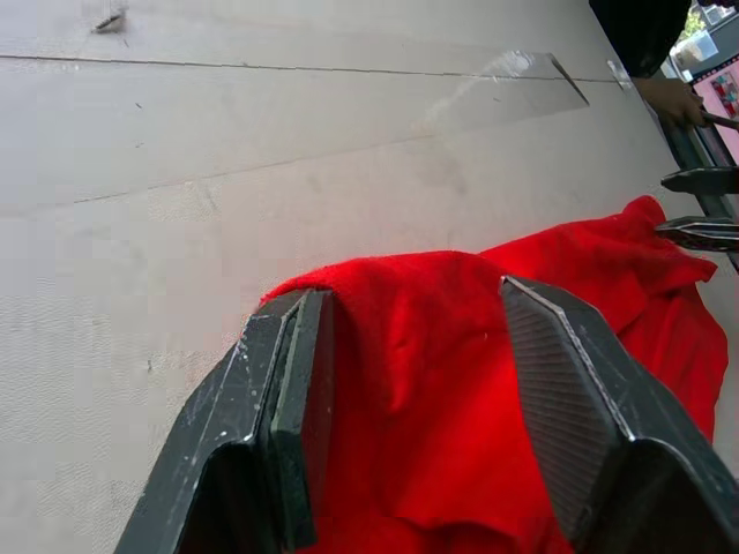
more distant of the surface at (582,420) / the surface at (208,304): the surface at (208,304)
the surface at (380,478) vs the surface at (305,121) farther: the surface at (305,121)
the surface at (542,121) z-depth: 33.0 centimeters
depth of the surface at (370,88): 21.2 centimeters
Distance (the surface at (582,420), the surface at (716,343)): 33.8 centimeters
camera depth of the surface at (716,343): 32.0 centimeters
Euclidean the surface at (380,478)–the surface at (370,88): 17.1 centimeters
